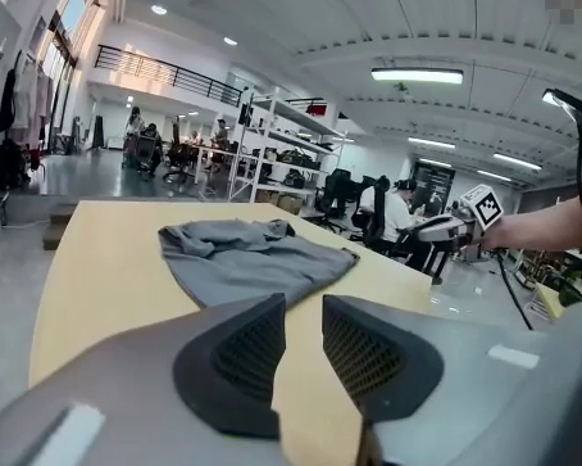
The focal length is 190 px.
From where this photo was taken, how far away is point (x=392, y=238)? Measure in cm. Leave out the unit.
203.2
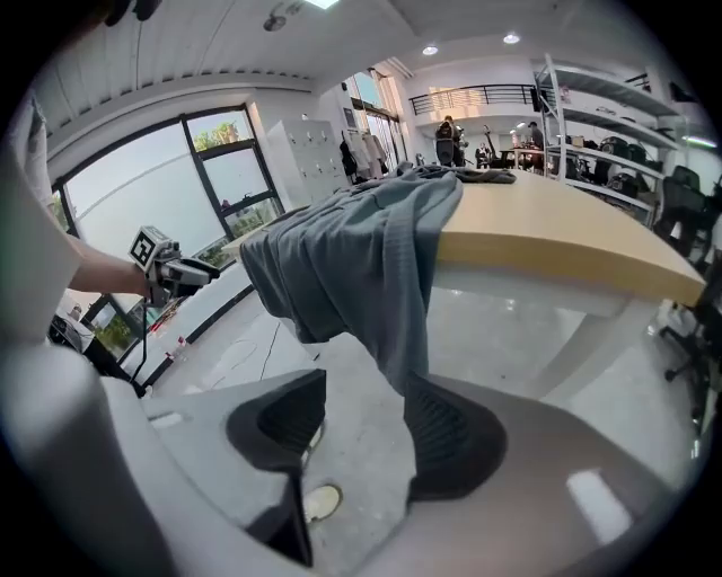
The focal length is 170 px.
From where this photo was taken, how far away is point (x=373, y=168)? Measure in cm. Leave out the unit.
312.6
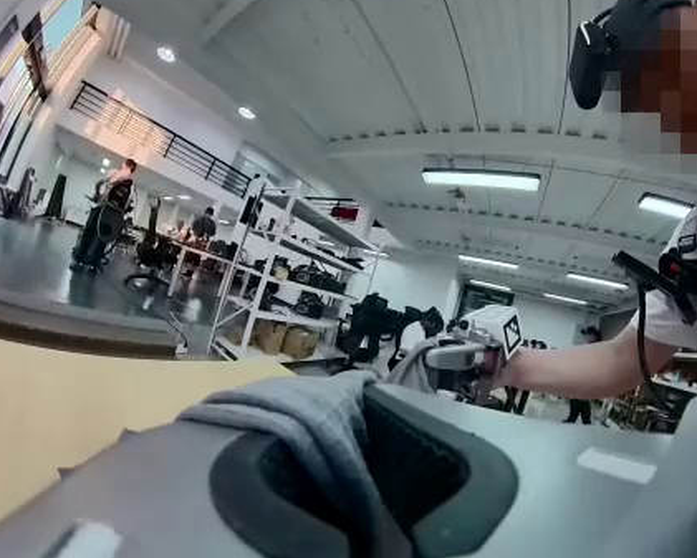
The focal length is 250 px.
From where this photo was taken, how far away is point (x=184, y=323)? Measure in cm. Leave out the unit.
230.6
